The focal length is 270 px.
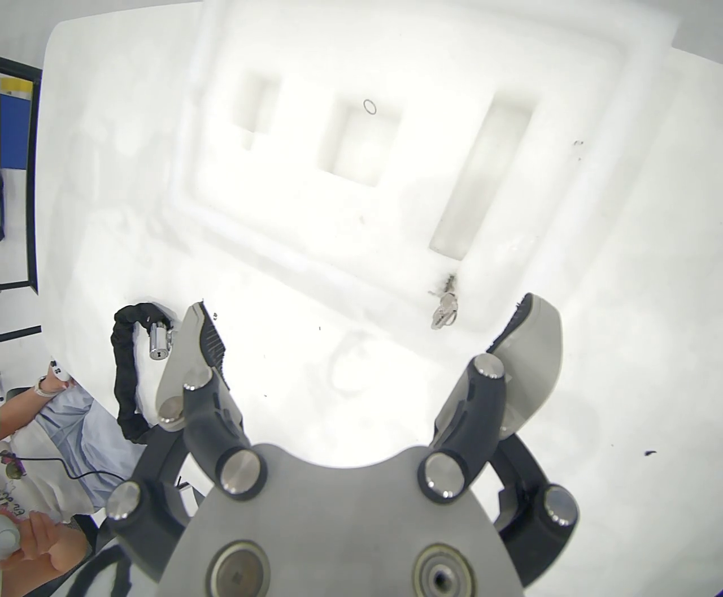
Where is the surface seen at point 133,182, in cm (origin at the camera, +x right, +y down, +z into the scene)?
(-26.7, -13.0, 32.0)

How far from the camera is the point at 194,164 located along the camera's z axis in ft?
0.747

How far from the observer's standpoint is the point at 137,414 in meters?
0.395

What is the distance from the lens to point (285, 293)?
264 millimetres

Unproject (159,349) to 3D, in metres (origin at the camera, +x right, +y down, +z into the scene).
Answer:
(-0.209, 0.067, 0.290)

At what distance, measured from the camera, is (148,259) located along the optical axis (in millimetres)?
333

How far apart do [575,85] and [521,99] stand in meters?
0.027

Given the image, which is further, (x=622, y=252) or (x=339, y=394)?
(x=339, y=394)

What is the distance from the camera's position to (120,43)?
29.2cm

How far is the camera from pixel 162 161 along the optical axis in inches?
11.62

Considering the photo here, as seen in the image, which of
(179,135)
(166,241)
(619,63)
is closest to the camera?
(619,63)

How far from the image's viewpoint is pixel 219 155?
8.65 inches

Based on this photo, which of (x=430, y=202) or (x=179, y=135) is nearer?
(x=430, y=202)

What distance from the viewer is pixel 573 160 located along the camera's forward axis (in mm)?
136

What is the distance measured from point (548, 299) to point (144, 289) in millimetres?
440

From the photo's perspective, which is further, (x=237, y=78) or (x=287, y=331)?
(x=287, y=331)

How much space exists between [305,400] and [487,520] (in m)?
0.248

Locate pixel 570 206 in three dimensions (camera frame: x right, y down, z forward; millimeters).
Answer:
(120, -45, 140)

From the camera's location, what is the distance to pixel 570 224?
14.1cm

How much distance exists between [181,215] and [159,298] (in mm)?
115

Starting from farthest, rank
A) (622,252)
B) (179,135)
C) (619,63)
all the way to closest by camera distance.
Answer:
1. (179,135)
2. (622,252)
3. (619,63)

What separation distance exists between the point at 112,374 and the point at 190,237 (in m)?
0.309

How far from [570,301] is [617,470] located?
0.135m
